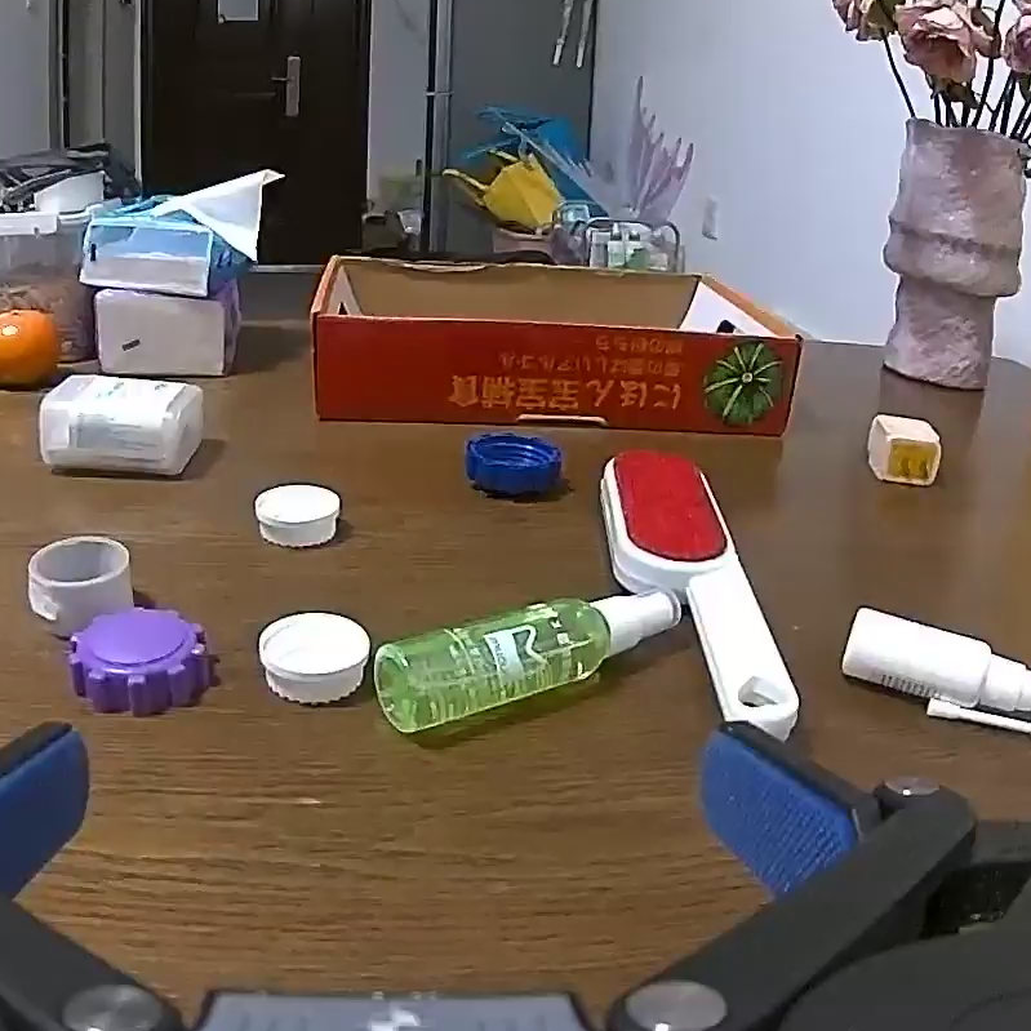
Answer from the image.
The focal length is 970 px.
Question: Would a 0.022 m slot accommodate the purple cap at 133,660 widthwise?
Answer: No.

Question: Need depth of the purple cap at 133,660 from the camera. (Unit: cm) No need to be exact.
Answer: Estimated at 34 cm.

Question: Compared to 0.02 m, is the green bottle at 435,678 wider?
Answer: Yes.

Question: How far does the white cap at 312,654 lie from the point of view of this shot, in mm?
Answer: It's about 353 mm away.

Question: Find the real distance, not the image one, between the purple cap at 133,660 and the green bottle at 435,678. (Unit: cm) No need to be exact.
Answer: Around 11 cm, point to point.

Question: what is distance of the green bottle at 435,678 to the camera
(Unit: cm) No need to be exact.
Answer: I'd say 32 cm.

